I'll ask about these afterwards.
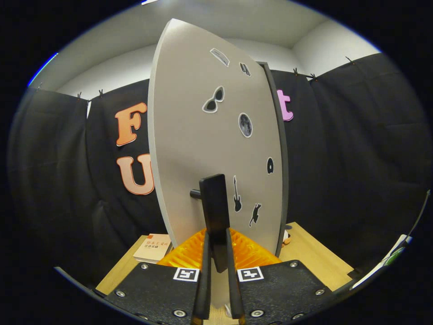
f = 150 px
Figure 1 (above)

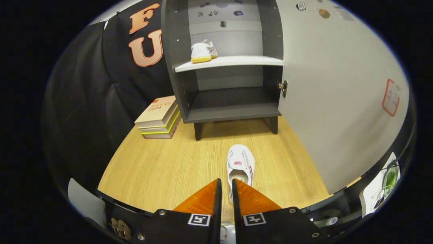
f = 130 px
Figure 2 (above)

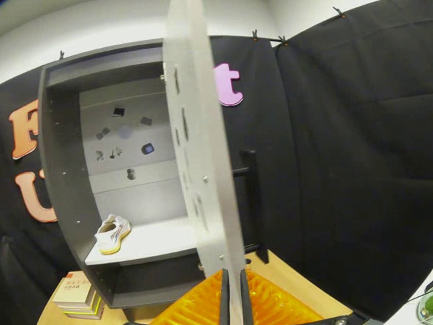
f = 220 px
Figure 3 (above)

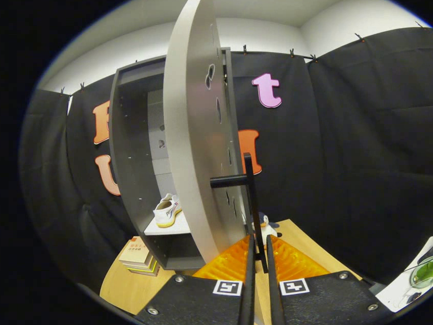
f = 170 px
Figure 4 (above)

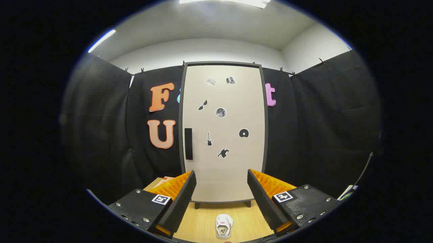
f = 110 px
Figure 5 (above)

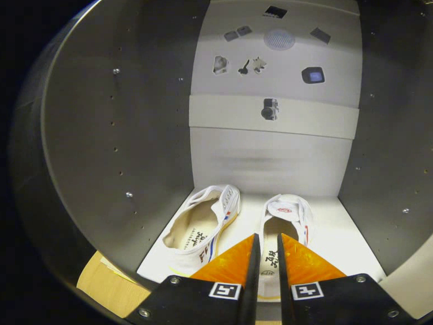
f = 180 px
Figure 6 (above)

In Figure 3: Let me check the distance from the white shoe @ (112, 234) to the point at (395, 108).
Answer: 104 cm
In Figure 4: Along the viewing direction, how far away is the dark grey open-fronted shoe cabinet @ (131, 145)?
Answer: 51 cm
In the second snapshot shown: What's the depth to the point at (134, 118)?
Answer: 88 cm
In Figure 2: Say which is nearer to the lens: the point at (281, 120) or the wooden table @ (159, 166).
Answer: the wooden table @ (159, 166)
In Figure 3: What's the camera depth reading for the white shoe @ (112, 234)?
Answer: 49 cm
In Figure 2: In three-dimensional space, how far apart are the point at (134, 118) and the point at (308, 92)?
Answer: 108 cm
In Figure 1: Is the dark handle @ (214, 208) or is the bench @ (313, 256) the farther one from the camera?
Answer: the bench
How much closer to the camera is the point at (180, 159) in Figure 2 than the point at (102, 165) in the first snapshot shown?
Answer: 39 cm
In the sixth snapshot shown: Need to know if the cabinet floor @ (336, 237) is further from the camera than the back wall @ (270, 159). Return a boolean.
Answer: false
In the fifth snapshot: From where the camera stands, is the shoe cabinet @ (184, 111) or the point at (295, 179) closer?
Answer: the shoe cabinet @ (184, 111)
